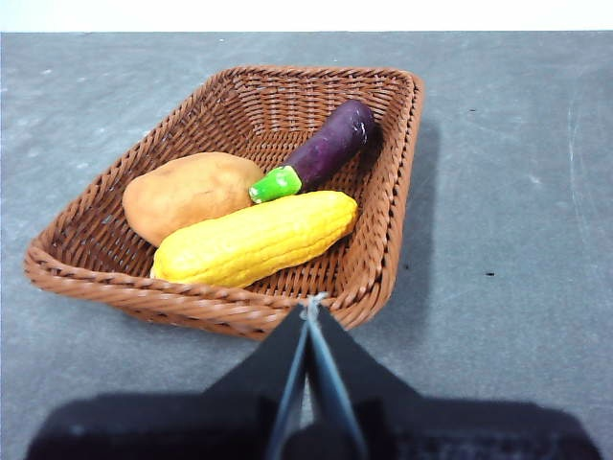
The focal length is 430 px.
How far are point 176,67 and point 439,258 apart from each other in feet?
1.579

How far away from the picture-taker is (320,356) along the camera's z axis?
102 millimetres

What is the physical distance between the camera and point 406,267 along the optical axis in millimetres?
286

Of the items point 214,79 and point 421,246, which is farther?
point 214,79

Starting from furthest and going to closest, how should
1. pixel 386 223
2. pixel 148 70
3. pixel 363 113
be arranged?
pixel 148 70, pixel 363 113, pixel 386 223

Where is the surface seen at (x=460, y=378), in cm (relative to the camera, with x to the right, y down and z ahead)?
(7.6, 7.8, 22.5)

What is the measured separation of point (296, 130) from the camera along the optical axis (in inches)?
16.47

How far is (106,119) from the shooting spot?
483 millimetres

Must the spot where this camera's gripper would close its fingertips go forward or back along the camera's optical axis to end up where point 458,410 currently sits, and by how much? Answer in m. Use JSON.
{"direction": "back", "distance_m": 0.067}

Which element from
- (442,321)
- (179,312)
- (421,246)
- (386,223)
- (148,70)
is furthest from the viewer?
(148,70)

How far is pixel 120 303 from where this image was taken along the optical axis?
198 mm

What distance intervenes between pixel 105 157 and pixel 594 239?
16.41 inches

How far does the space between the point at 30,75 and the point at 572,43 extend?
74.9 cm

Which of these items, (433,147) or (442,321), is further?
(433,147)

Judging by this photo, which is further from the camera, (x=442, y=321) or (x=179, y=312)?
(x=442, y=321)

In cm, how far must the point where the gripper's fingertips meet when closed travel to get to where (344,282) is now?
13.7

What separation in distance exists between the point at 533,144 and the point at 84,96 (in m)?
0.511

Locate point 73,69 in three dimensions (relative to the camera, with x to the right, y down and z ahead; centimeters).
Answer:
(-34.3, -22.7, 61.8)

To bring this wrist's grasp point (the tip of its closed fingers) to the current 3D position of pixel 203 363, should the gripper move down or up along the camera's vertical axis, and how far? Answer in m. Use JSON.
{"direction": "down", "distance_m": 0.044}

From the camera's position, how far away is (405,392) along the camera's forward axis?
80 millimetres

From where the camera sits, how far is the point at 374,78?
38.1 centimetres

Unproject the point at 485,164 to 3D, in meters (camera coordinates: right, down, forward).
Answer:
(0.148, -0.056, 0.375)

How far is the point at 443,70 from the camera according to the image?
0.539m

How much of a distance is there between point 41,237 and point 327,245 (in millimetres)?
158

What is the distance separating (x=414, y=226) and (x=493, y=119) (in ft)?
0.625

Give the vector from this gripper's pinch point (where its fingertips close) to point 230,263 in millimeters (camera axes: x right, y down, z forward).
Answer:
(-46, -11, 111)

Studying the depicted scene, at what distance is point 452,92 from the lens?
1.600 feet
